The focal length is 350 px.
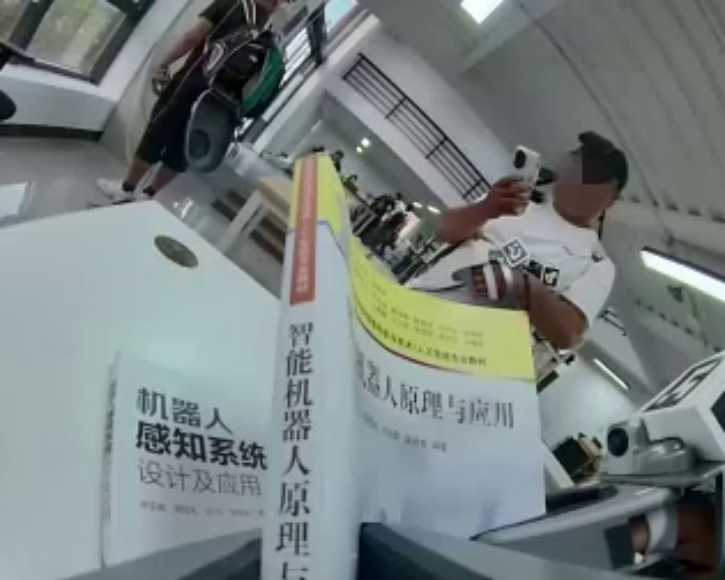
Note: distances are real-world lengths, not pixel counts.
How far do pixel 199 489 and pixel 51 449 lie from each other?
8.2 centimetres

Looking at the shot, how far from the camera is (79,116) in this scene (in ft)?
6.560

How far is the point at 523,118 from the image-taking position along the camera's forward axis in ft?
11.810

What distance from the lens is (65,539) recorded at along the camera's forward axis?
89 millimetres

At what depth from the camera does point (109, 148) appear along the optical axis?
7.744 ft

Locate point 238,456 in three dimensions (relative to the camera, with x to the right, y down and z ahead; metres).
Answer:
(-0.081, 0.108, 0.200)

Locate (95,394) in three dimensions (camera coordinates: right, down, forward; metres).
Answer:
(-0.154, 0.055, 0.160)

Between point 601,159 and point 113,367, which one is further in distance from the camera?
point 601,159

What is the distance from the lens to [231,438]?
0.208 meters

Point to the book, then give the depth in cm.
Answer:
(447, 433), 14.7 cm

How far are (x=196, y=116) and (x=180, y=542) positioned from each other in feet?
6.800

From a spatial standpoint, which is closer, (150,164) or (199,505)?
(199,505)

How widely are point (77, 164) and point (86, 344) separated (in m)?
2.581

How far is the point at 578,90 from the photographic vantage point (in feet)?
8.258

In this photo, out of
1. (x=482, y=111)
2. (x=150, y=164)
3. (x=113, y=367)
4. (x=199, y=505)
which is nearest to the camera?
(x=199, y=505)

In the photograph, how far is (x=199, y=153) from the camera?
1797 millimetres

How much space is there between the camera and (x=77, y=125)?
2037mm

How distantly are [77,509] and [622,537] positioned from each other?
251 mm
